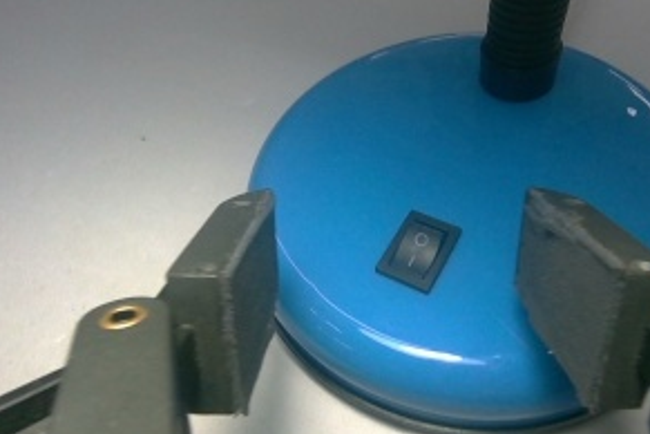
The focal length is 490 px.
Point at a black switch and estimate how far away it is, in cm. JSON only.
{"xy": [414, 258], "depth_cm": 12.4}
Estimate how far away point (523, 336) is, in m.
0.11
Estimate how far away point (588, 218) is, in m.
0.08
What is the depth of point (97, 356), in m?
0.06
